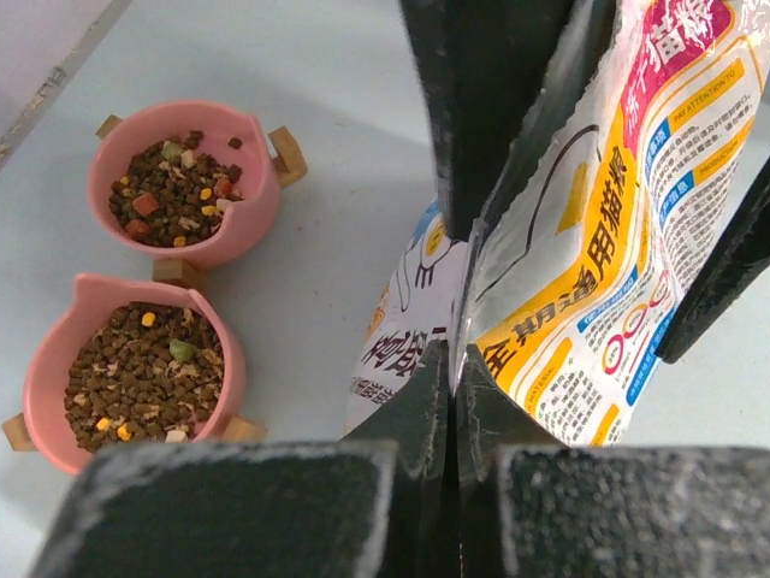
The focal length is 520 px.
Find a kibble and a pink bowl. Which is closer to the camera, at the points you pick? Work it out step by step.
Kibble: at (143, 388), depth ≈ 33.8 cm
Pink bowl: at (175, 117), depth ≈ 40.0 cm
Compare the depths: 33.8 < 40.0
Closer: kibble
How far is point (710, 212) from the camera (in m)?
0.239
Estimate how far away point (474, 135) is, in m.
0.119
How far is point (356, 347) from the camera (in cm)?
39.7
